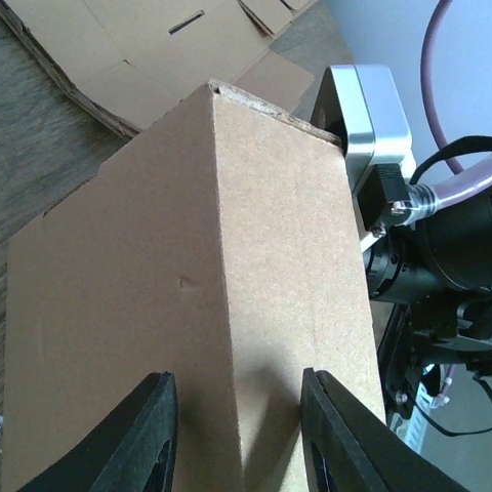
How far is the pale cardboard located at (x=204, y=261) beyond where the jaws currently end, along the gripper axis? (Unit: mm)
10
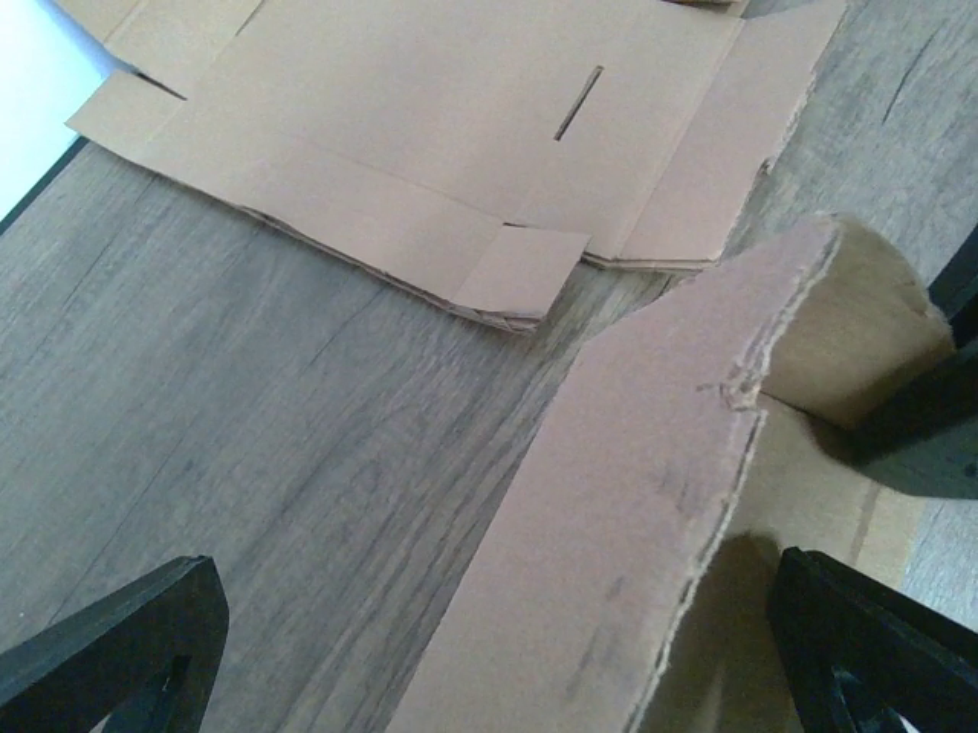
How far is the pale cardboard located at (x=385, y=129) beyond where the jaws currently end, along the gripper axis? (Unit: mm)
329
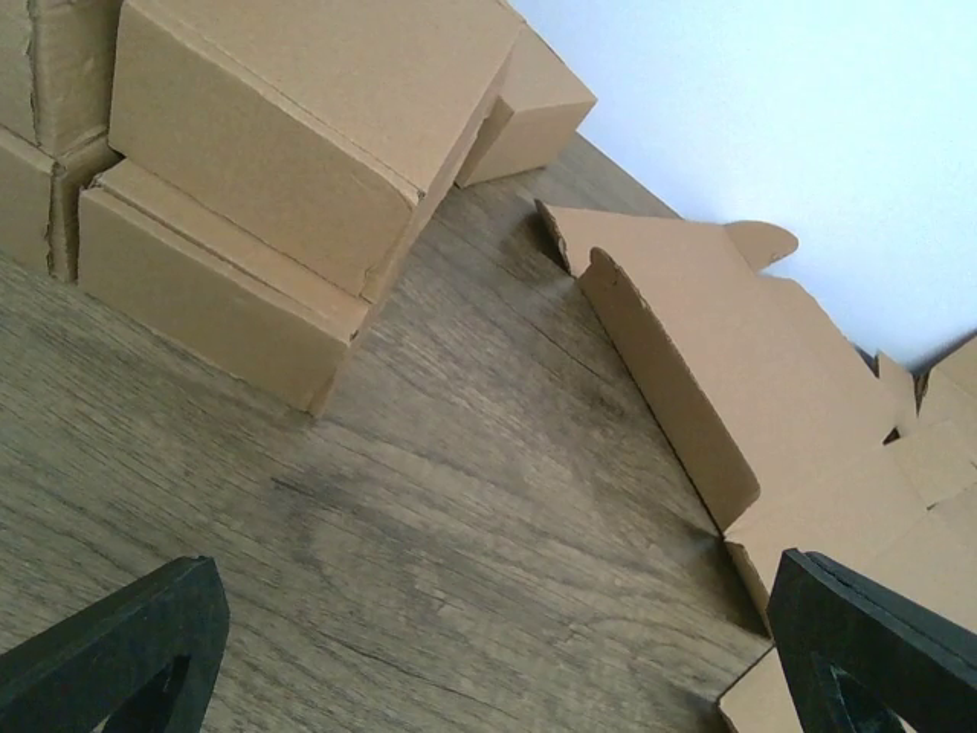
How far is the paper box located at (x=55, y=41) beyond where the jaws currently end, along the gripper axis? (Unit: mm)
103
